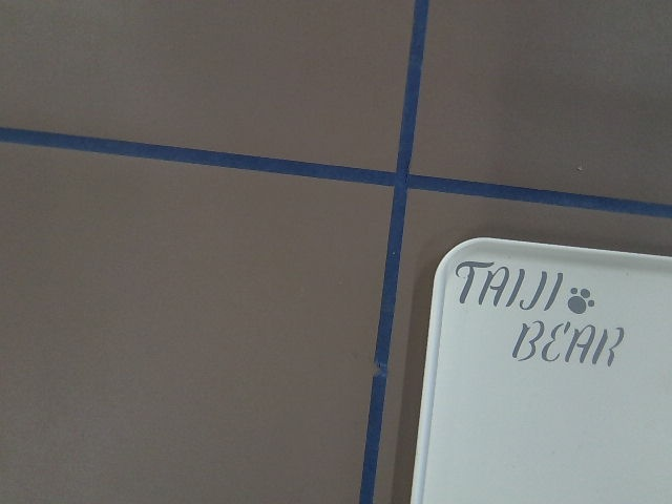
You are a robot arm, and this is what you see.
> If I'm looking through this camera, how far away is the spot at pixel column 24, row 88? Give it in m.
0.332m
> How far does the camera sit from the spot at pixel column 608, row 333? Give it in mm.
355mm
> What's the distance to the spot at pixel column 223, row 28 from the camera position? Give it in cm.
33.6cm
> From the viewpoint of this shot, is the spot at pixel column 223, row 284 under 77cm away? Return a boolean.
true
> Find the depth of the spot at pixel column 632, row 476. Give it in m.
0.359m
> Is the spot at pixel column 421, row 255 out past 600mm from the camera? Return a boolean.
false
